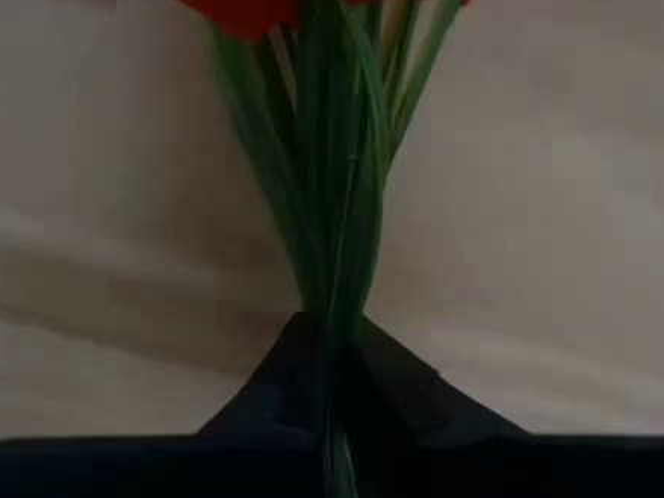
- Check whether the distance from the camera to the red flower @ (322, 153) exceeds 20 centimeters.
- No
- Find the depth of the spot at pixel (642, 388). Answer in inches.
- The spot at pixel (642, 388) sits about 6.3 inches away.
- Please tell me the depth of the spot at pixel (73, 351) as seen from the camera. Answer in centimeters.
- The camera is 10.8 centimeters from the spot at pixel (73, 351).
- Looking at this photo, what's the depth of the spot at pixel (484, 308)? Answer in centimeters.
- Maybe 14.0 centimeters.
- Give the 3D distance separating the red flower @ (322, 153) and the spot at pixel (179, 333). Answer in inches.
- Around 2.1 inches.
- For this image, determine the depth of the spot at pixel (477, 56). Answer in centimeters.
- Roughly 13.1 centimeters from the viewpoint.
